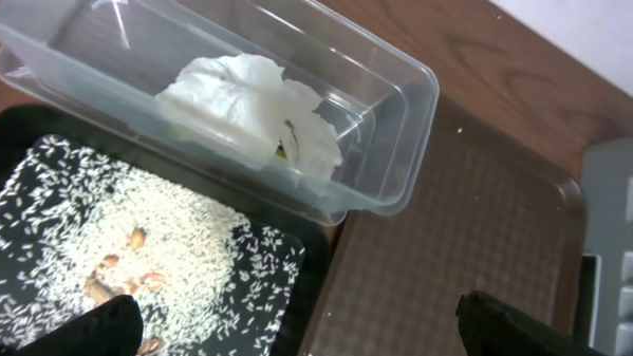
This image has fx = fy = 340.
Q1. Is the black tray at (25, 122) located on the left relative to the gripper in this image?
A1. yes

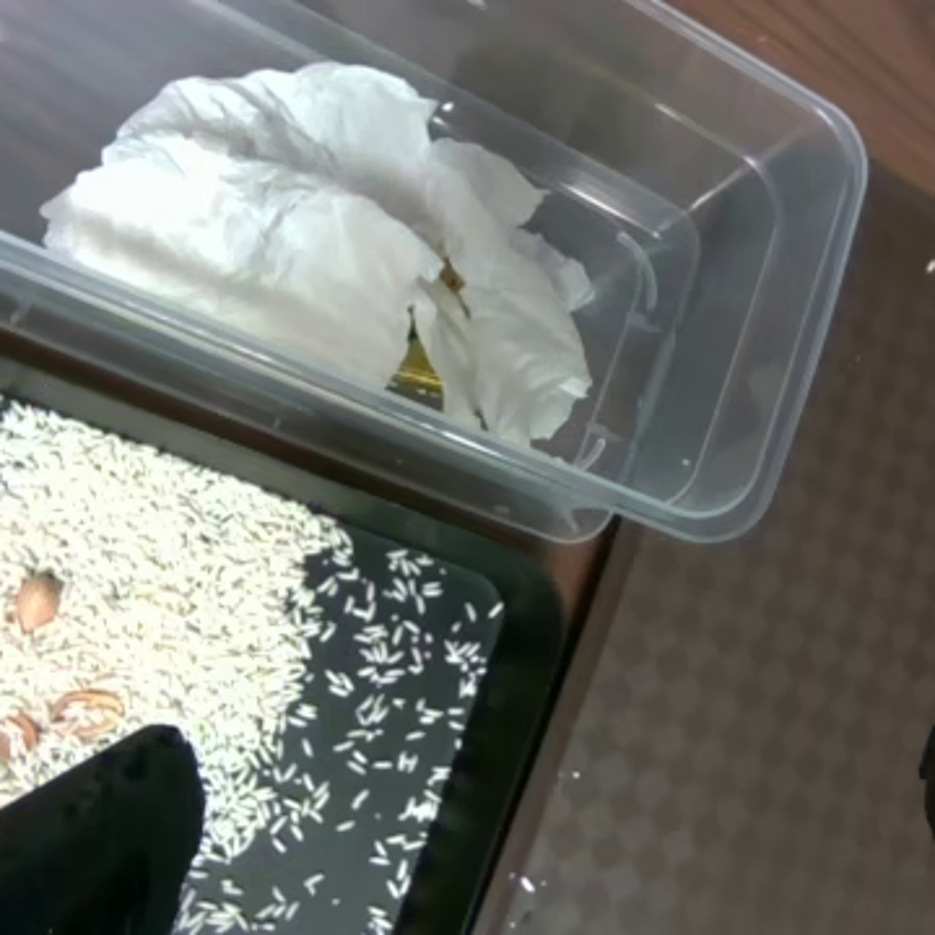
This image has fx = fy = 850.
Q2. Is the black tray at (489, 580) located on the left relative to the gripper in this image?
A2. yes

